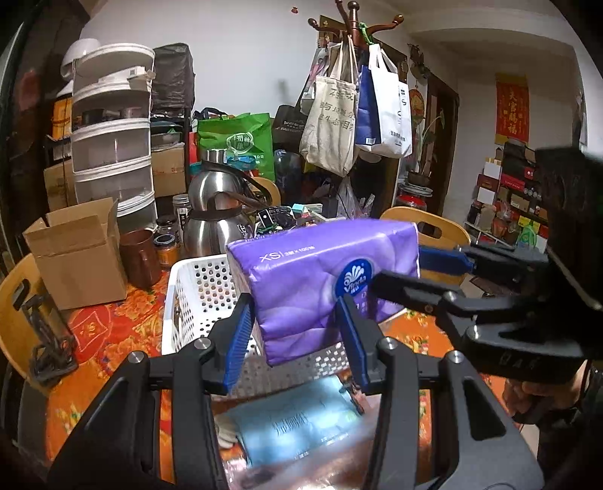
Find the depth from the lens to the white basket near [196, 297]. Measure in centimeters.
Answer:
36.7 cm
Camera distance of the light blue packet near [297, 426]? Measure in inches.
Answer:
7.9 in
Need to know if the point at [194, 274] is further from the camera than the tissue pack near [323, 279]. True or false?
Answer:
true
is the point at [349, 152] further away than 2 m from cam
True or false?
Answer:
false
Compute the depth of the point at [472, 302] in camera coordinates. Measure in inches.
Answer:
3.4 in
